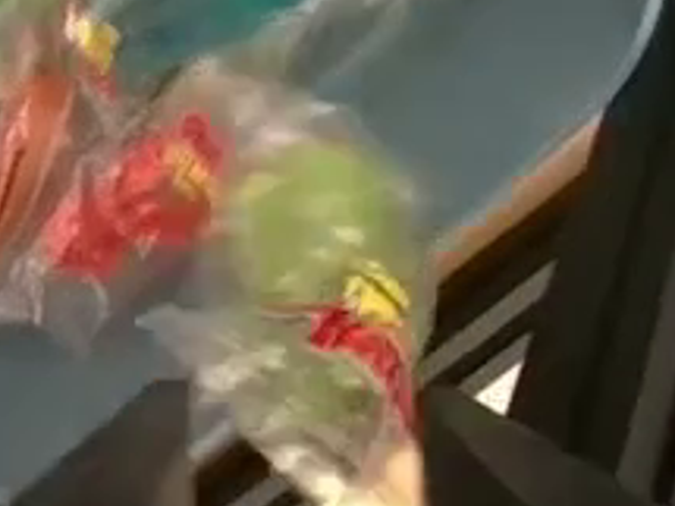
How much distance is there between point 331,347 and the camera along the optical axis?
102 millimetres

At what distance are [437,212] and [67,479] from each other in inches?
4.52

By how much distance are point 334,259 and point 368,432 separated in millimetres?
18

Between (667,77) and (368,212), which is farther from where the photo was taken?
(667,77)

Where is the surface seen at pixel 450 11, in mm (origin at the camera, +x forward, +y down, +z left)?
(203, -47, -21)

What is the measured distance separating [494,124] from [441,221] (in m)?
0.019

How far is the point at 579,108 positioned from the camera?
17.6 centimetres

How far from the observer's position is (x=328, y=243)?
0.109 m

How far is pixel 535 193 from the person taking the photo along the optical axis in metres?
0.247

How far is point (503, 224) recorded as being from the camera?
25.1 cm

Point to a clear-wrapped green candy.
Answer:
[306, 315]

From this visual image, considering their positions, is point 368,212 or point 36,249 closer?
point 368,212

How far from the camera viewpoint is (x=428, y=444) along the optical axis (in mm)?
100

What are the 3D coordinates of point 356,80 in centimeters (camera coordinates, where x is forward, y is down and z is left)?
(21.1, -3.5, -0.3)

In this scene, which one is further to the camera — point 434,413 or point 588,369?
point 588,369

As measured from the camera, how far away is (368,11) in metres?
0.207

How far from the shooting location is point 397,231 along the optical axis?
0.114 metres

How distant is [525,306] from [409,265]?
138mm
